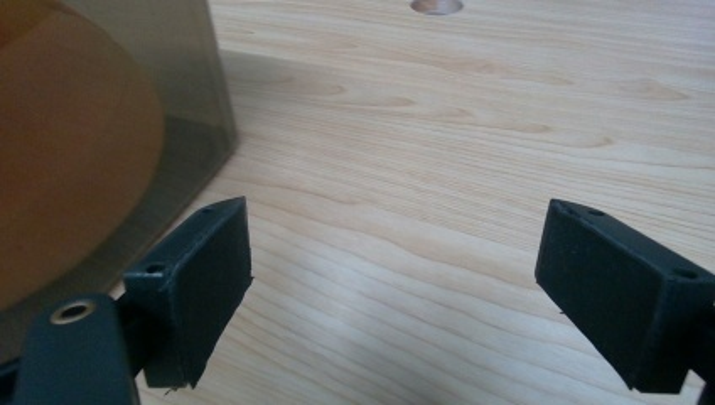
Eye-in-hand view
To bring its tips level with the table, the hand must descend 2 inches.
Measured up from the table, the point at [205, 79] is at 2 inches.
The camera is 5 inches above the table.
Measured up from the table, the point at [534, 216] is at 0 inches.
